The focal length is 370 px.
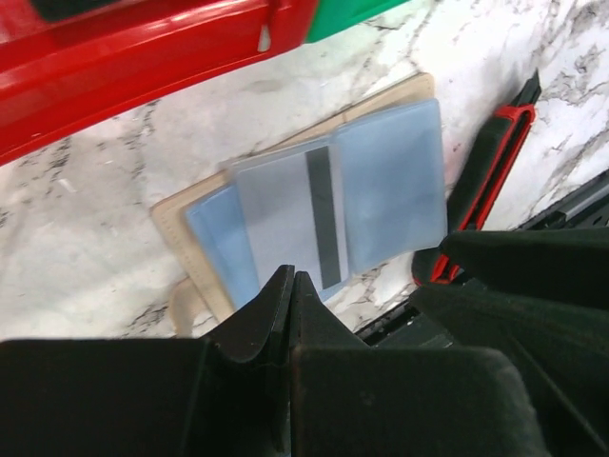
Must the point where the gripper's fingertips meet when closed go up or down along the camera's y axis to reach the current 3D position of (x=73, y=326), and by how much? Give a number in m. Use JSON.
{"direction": "down", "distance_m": 0.023}

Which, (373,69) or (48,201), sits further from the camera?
(373,69)

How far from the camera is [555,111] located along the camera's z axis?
0.281 meters

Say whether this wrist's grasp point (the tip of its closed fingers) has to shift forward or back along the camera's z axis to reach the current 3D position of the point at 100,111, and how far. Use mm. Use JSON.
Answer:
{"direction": "back", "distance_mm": 44}

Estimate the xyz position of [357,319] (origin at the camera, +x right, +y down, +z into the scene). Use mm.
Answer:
(36, 62, 268)

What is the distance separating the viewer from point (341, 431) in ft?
0.093

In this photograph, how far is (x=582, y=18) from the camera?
25.0 centimetres

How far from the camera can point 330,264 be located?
214mm

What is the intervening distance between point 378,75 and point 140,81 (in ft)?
0.403

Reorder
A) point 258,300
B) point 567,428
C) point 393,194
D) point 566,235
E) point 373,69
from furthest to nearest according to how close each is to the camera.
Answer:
point 393,194, point 373,69, point 566,235, point 567,428, point 258,300

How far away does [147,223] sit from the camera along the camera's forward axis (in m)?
0.162

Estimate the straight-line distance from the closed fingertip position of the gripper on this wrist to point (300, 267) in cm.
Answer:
5.3

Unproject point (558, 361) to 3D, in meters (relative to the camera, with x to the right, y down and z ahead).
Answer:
(0.085, 0.043, 0.125)

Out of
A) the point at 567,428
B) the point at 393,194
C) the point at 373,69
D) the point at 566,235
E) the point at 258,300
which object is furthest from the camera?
the point at 393,194

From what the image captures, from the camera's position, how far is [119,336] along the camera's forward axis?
18.2 centimetres

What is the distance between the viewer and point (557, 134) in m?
0.296

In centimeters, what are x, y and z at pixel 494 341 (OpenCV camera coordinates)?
(7.1, 4.1, 13.9)

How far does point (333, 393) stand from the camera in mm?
30

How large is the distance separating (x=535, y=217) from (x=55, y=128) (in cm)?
36.3

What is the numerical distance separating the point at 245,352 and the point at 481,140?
0.231 metres

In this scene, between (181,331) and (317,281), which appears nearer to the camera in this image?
(181,331)

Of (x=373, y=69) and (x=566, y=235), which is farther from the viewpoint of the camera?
(x=373, y=69)

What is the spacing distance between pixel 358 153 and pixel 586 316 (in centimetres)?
11.7

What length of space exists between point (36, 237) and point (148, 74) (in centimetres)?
8.4

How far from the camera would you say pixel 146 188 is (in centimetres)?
15.5

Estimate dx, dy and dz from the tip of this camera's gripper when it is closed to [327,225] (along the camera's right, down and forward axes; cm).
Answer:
(1.7, -2.3, 5.1)

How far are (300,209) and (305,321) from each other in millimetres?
102
